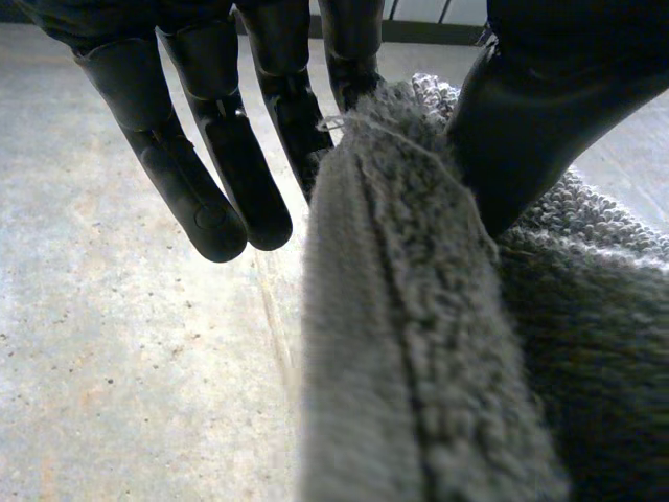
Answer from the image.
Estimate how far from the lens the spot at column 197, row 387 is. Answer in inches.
25.7 inches
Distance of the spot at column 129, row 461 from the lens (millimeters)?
577 millimeters
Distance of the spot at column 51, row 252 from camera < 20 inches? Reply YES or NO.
NO
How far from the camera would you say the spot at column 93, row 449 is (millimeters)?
577 millimeters
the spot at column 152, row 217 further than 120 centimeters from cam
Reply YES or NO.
NO
